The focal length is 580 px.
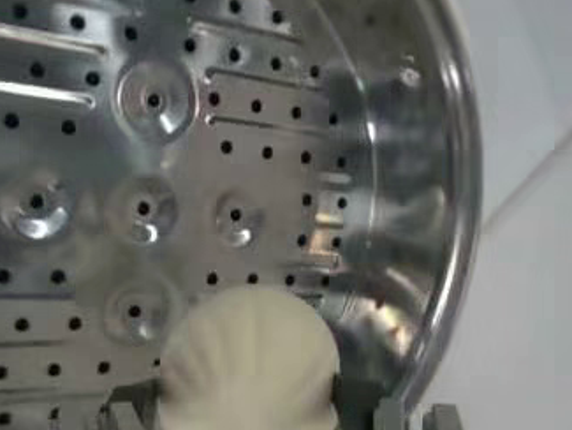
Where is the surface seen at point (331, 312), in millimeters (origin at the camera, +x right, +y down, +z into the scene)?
(26, 57, 340)

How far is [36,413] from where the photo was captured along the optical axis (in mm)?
265

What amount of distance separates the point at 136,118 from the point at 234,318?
111mm

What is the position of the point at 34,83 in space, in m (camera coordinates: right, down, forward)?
(-0.111, -0.058, 0.249)

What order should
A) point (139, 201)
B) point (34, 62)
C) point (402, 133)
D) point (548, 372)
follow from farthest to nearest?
1. point (548, 372)
2. point (402, 133)
3. point (139, 201)
4. point (34, 62)

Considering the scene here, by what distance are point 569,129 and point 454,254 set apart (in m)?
0.44

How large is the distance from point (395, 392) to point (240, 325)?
0.10 m

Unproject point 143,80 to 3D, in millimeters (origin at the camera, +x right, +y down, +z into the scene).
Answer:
(-68, -64, 276)

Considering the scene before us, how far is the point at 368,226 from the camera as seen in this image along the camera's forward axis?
0.34 meters

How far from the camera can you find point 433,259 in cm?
31.5

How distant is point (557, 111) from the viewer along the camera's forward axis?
660 millimetres

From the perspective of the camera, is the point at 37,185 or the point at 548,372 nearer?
the point at 37,185

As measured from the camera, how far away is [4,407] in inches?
10.09

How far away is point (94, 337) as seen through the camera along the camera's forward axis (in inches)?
10.89

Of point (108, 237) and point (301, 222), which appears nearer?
point (108, 237)

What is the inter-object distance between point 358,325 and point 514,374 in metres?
0.34

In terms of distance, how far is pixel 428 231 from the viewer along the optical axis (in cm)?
31.9

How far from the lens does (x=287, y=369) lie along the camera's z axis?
226 mm

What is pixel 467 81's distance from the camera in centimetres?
28.3

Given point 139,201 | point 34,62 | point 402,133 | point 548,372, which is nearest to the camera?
point 34,62

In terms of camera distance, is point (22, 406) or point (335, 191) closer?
point (22, 406)

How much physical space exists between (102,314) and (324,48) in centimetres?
18.2

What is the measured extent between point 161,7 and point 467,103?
0.494 ft
